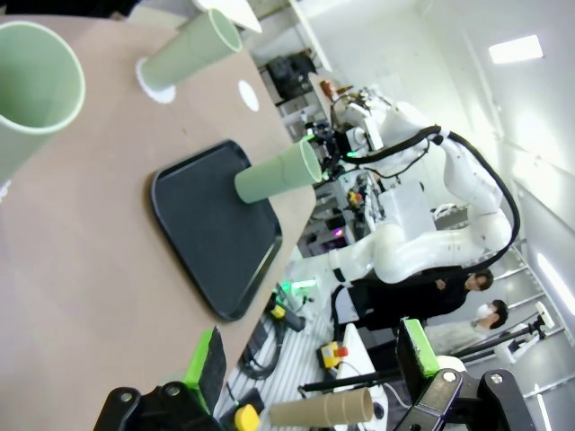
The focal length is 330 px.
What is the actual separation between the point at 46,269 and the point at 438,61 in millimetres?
5305

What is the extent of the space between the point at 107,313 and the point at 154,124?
1.012 ft

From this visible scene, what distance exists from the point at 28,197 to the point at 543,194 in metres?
3.926

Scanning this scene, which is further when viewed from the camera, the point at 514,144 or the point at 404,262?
the point at 514,144

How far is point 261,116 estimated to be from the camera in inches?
36.29

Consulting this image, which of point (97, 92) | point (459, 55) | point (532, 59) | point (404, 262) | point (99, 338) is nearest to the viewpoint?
point (99, 338)

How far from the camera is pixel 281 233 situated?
748 mm

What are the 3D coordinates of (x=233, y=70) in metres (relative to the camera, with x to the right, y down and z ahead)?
(-0.149, -0.417, 0.838)

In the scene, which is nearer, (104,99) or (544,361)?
(104,99)

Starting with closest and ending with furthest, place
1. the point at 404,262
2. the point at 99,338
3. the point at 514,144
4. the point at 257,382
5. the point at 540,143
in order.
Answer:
the point at 99,338, the point at 257,382, the point at 404,262, the point at 540,143, the point at 514,144

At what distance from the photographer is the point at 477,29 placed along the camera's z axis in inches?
110.79

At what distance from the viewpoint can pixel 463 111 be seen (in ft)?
14.495

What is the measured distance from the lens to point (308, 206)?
1032 mm

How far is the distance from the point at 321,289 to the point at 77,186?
840 mm

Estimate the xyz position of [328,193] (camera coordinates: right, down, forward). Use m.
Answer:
(0.310, -0.203, 2.426)

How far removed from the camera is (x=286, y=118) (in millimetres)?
2306

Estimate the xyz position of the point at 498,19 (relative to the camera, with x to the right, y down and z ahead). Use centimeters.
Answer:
(209.7, -199.9, 230.9)

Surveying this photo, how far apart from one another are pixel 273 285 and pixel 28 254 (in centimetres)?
48.5

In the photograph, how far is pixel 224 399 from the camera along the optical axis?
1.995ft

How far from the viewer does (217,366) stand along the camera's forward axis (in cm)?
12.0

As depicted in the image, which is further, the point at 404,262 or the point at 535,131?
the point at 535,131

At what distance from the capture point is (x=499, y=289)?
10.892 feet

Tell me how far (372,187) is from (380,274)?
78.05 inches
